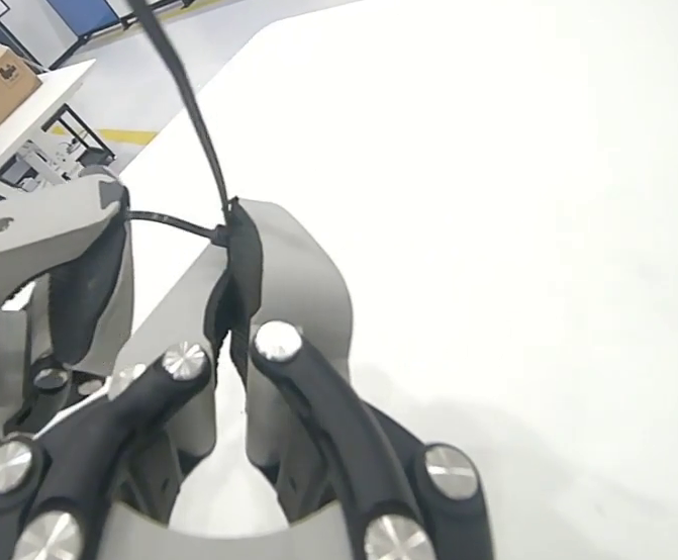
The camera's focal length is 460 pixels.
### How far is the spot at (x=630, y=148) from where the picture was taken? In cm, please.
roughly 25.0 cm

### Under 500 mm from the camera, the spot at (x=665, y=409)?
yes

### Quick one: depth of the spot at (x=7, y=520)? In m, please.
roughly 0.059 m

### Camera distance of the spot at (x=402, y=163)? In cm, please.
roughly 31.4 cm

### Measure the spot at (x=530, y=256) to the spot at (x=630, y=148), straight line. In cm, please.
roughly 7.7 cm

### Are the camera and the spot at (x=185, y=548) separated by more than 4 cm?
yes

